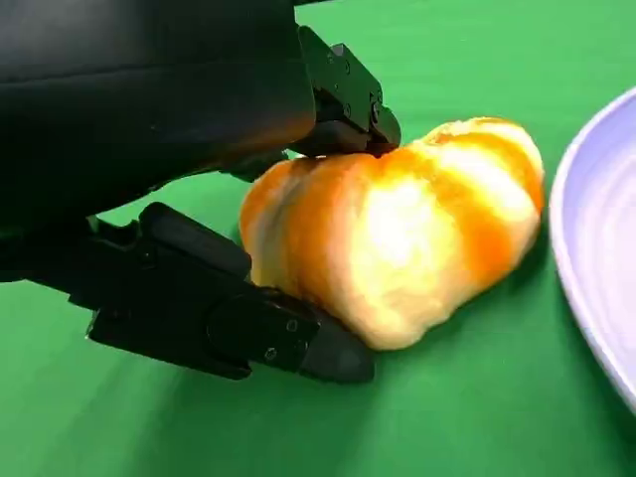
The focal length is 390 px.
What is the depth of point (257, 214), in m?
0.127
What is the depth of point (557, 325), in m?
0.112
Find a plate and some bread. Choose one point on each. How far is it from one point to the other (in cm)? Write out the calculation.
Plate: pixel (592, 196), depth ≈ 12.4 cm
Bread: pixel (388, 240), depth ≈ 10.4 cm
Offset across the image ≈ 7.0 cm
Depth offset = 12.4 - 10.4 = 2.0 cm
Distance = √(offset across the image² + depth offset²) = √(7.0² + 2.0²) = 7.3 cm
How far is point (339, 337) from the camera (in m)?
0.099
